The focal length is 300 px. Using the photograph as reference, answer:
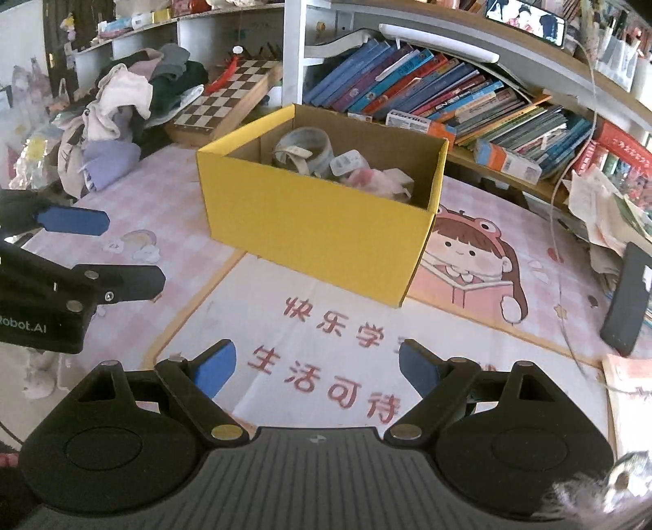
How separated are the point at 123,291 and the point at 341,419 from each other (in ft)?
0.606

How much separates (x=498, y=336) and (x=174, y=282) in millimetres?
361

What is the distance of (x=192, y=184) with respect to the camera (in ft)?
1.486

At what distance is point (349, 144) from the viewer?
0.420 meters

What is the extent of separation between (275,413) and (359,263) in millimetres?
154

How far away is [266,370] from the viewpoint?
0.249m

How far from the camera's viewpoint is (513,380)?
68mm

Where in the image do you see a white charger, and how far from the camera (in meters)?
(346,161), 0.390 meters

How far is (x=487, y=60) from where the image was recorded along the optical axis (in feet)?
1.193

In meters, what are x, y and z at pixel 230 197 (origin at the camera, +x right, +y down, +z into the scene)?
(-0.088, -0.076, 0.298)

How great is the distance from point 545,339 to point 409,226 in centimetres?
23.5

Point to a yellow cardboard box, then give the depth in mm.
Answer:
(309,220), 276 mm

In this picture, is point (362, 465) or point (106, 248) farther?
point (106, 248)

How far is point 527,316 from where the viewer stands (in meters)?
0.304

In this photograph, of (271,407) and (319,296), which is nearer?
(271,407)

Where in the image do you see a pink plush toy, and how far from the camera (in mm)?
(371, 179), 332 mm

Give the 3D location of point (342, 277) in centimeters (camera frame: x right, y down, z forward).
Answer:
(2.7, 0.6, 30.7)

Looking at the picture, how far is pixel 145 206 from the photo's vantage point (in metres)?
0.407

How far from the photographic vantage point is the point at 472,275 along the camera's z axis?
34.7 cm

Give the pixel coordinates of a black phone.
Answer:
(628, 301)

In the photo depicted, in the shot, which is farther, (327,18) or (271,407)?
(327,18)
